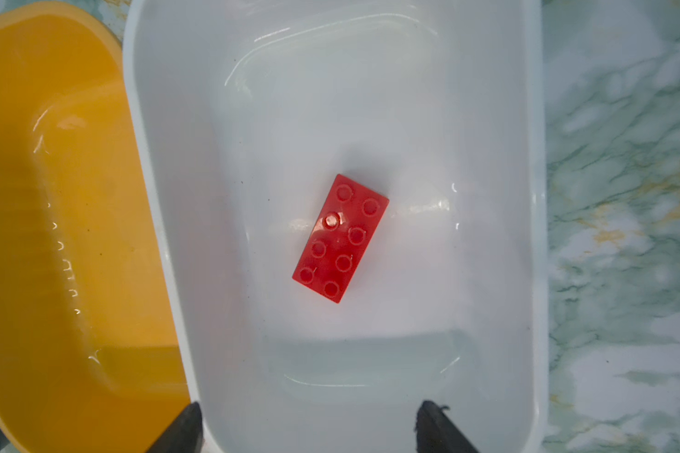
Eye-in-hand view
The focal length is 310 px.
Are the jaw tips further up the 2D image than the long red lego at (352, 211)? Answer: No.
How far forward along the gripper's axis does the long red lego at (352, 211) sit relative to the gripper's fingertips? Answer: 9.6 cm.
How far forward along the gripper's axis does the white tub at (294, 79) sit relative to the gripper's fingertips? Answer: 14.3 cm.
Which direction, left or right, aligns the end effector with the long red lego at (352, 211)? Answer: Right.
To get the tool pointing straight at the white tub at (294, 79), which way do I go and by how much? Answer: 0.5 cm left, then 8.7 cm up.
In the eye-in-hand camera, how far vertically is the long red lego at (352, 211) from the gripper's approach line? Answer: 2.6 cm up.
